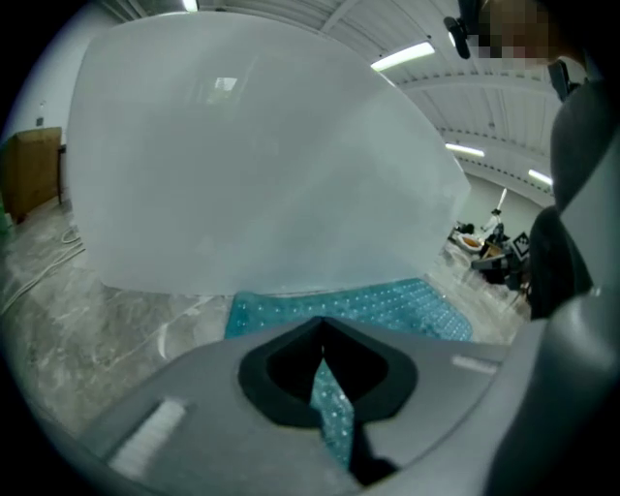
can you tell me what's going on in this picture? a fisheye view from a grey gripper shows a large whitish panel standing in a room with ceiling lights, with a teal dotted mat on the floor in front of it.
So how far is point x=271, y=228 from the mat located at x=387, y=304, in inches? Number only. 20
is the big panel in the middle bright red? no, it's whitish grey
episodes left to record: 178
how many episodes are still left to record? 178 episodes
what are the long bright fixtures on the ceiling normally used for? lighting up the room
